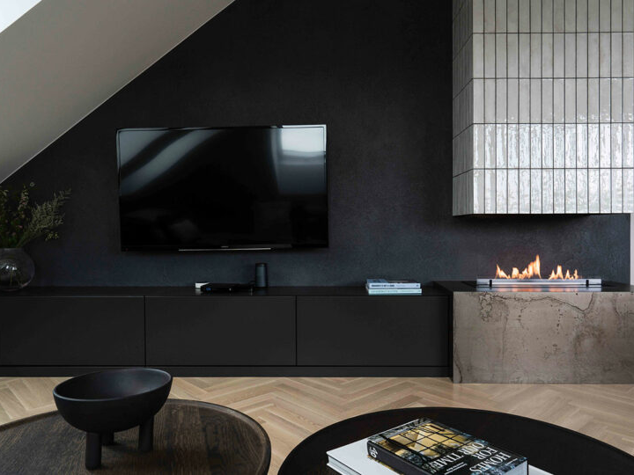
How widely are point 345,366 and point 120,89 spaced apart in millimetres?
2306

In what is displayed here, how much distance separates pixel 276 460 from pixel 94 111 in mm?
2543

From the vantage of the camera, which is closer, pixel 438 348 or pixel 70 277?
pixel 438 348

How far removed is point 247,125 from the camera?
3.05 metres

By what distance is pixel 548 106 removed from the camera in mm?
2578

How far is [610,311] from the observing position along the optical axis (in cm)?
243

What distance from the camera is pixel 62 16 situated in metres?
2.10

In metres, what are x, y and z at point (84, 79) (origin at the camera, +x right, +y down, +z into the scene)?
(-1.35, -0.92, 2.70)

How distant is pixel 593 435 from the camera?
5.92ft

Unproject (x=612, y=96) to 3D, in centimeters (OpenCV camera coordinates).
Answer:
(166, -79, 256)

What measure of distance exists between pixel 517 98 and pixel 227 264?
6.69ft

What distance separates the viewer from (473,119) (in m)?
2.58

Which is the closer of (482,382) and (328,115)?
(482,382)

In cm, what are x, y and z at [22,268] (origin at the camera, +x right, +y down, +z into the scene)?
(-181, 19, 285)

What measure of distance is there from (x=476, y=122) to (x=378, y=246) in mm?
971

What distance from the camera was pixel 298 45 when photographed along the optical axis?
9.95ft

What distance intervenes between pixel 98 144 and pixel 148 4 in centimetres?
103

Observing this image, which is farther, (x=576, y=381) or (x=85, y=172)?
(x=85, y=172)

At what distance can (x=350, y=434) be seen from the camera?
3.24ft

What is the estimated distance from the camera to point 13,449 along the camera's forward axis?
87 centimetres

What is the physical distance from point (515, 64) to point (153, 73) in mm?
2260
